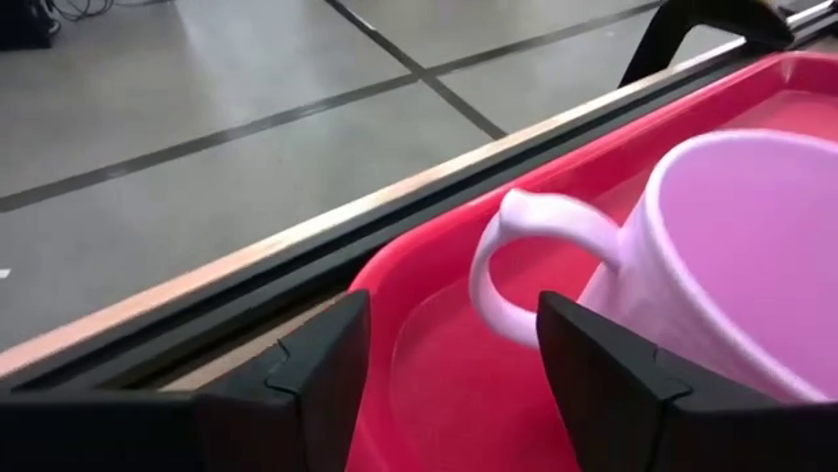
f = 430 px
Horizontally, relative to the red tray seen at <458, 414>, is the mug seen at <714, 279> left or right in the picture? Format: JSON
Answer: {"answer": "right"}
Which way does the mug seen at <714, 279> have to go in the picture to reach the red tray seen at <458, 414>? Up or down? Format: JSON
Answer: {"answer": "down"}
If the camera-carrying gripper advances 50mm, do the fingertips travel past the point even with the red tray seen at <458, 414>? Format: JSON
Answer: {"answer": true}
